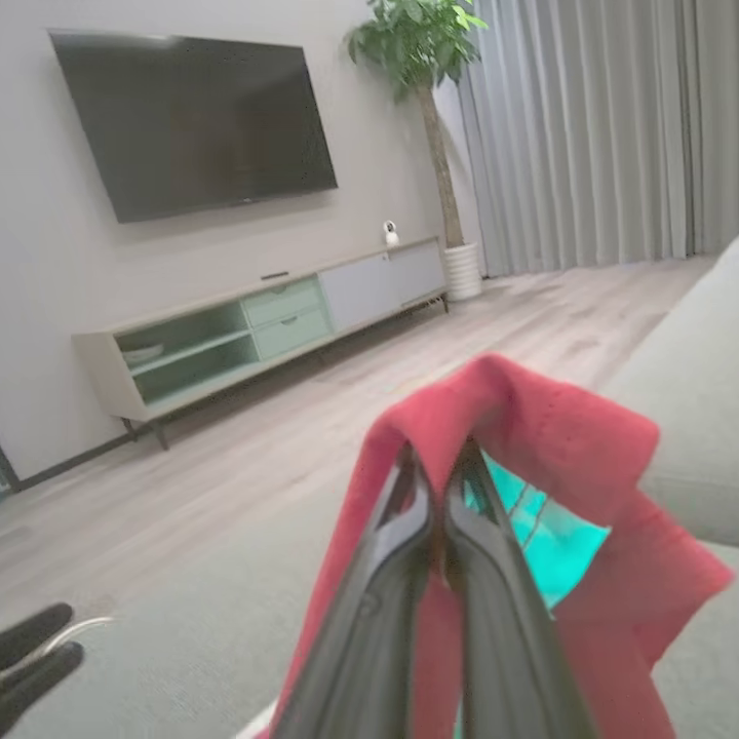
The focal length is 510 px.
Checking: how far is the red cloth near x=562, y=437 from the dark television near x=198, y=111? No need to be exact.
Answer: 282 cm
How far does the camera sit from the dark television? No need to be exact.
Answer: 229 cm
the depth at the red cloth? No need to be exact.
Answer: 9 cm
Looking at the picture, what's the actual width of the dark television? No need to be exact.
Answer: 75 cm
